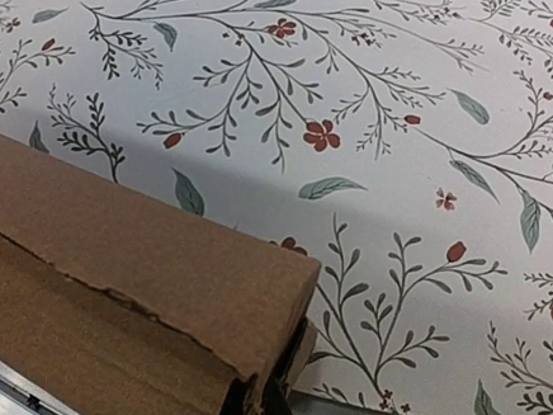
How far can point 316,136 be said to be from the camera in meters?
0.215

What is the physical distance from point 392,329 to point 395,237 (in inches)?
1.65

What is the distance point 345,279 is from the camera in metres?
0.193

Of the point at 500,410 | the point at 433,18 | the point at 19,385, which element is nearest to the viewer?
the point at 500,410

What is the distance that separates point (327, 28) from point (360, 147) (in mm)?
78

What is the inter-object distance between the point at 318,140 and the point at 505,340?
0.134 meters

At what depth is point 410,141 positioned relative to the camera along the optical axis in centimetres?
20.9

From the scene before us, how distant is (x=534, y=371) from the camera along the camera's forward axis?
17.0 centimetres

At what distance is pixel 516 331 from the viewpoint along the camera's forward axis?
0.579ft

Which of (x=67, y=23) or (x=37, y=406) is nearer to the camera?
(x=37, y=406)

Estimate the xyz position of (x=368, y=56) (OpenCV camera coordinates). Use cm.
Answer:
(5.2, -8.2, 22.5)

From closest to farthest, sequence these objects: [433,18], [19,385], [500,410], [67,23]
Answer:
1. [500,410]
2. [19,385]
3. [433,18]
4. [67,23]

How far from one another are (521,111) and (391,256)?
111mm

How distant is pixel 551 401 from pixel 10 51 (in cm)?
39.6

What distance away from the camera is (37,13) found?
269 millimetres

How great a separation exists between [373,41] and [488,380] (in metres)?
0.186

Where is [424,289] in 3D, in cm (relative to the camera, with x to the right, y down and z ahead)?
(6.7, 3.8, 18.8)

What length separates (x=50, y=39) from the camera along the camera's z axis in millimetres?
258

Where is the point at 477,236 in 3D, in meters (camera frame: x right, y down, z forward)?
(0.096, 0.015, 0.191)

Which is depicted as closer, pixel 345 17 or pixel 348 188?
pixel 348 188

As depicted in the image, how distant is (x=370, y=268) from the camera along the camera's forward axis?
193 mm

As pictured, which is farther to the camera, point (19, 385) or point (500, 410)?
point (19, 385)

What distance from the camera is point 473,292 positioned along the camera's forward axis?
184 millimetres
